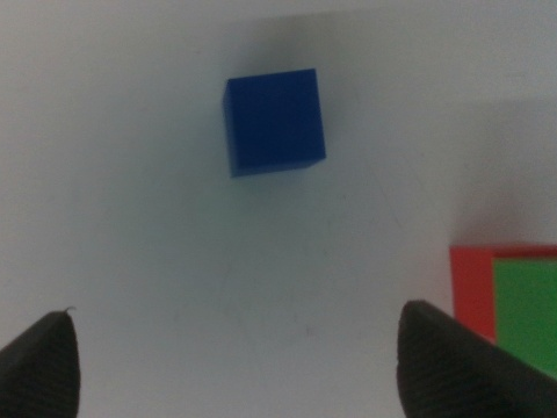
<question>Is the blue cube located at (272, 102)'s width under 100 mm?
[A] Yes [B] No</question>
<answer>[A]</answer>
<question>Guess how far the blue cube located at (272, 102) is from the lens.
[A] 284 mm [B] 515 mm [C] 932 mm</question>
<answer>[A]</answer>
